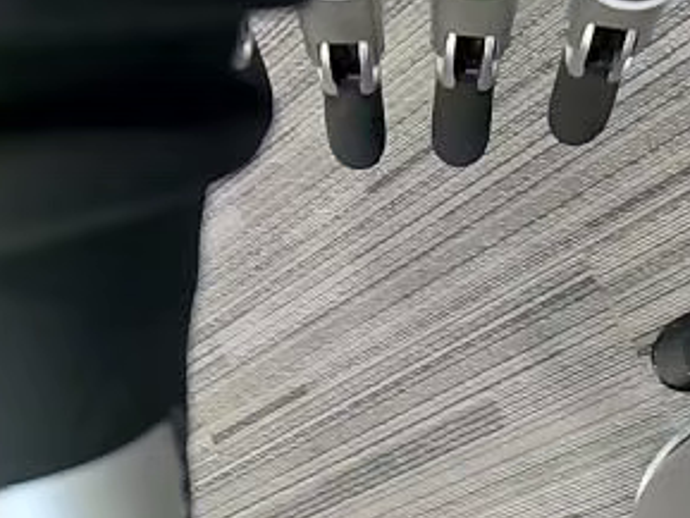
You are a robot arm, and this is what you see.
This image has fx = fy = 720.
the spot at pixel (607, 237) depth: 559 millimetres.
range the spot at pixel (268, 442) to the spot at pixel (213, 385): 86 millimetres.
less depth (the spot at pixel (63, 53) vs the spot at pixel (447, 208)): The spot at pixel (63, 53).
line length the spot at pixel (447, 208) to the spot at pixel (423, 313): 95 millimetres.
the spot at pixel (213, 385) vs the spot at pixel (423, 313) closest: The spot at pixel (423, 313).
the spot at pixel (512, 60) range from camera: 586 millimetres.
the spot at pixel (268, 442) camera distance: 736 millimetres.
